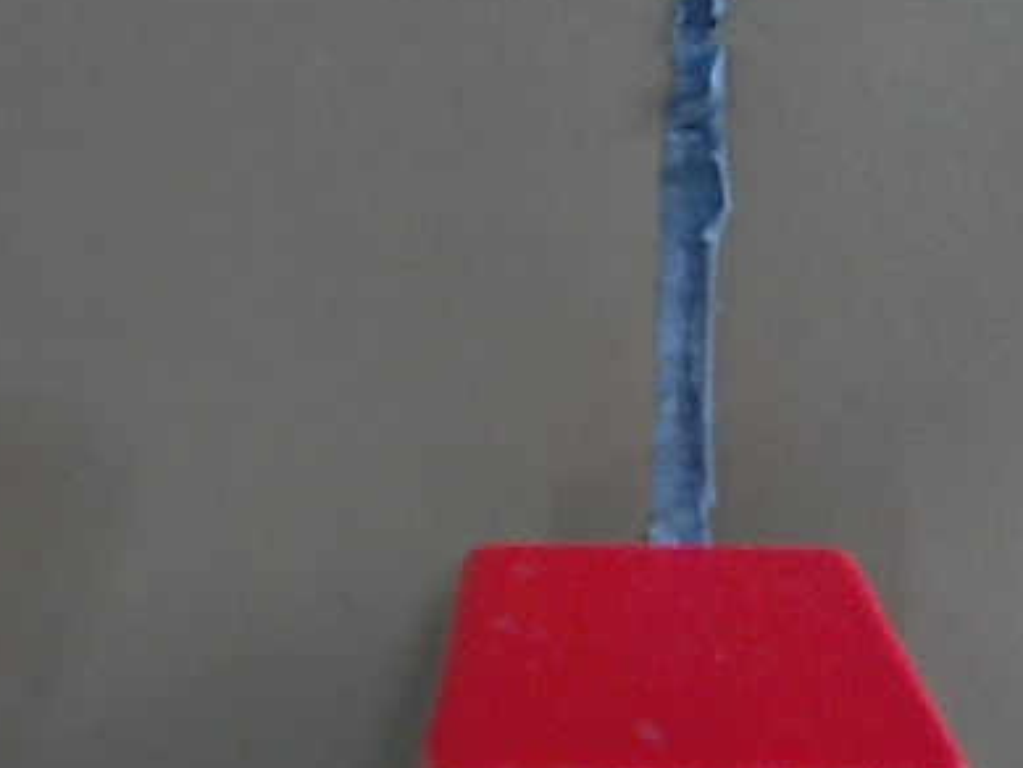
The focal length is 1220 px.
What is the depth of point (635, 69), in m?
0.166
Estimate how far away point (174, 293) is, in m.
0.169
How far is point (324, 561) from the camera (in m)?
0.171
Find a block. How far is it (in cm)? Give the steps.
Pixel: (637, 693)
Opposite edges: (440, 694), (924, 694)
Span in pixels = 924 − 440 = 484 px
Physical span ≈ 4.6 cm
Depth = focal length × physical span / span in pixels = 1220 × 4.6 / 484 = 11.6 cm
